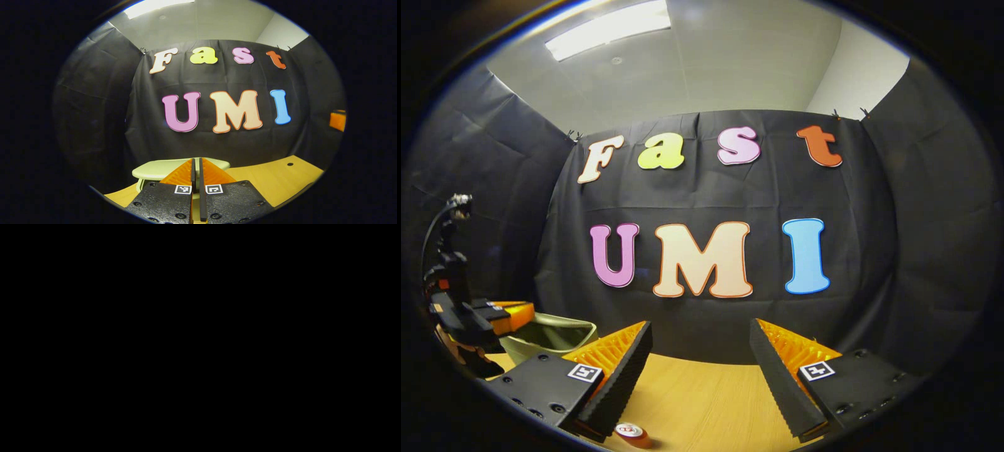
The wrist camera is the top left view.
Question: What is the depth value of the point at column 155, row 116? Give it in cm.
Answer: Estimated at 73.8cm.

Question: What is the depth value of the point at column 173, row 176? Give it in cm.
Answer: Estimated at 8.7cm.

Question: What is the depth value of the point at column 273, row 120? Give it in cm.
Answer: Estimated at 55.3cm.

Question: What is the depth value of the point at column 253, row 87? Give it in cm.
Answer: Estimated at 61.0cm.

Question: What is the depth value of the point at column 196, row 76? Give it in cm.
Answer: Estimated at 68.7cm.

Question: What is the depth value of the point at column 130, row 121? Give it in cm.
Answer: Estimated at 74.2cm.

